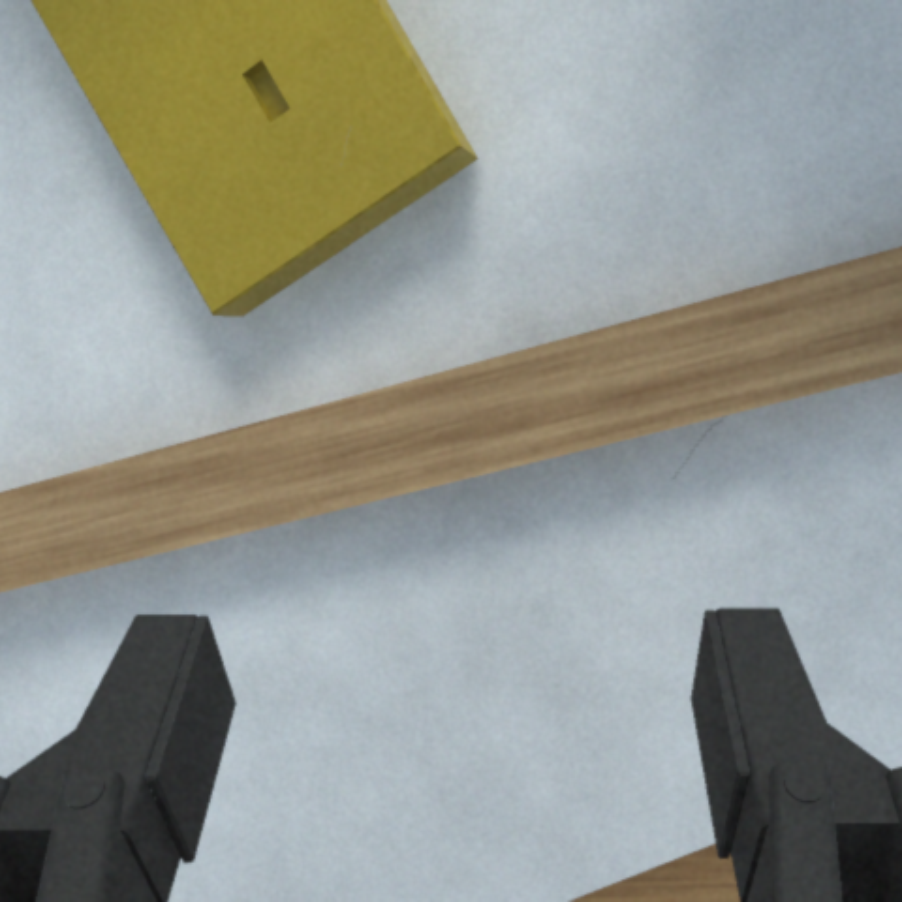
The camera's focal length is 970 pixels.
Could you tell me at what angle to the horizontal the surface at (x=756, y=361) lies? 0°
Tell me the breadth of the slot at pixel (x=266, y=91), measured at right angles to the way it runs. 5 mm
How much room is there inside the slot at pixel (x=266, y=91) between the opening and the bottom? 3 mm
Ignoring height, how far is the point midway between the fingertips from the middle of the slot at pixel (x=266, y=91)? 104 mm
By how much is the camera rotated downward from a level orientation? 73°
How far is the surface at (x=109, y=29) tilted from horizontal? 0°
